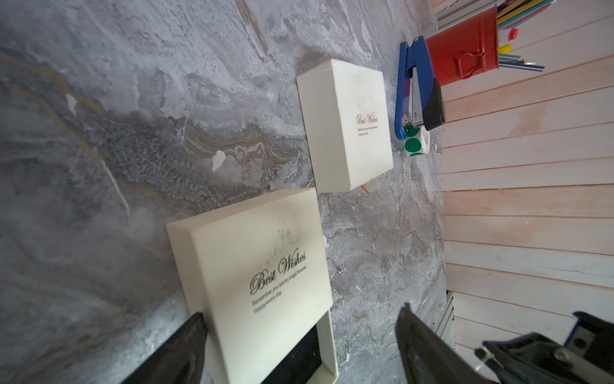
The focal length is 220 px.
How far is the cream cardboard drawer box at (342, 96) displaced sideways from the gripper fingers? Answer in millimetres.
30 mm right
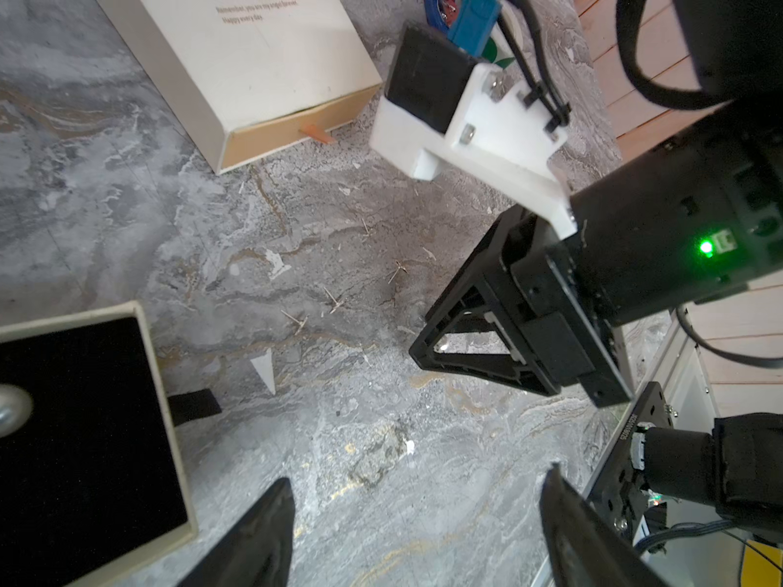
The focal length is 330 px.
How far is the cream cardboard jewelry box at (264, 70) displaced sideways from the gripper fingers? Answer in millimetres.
64 mm left
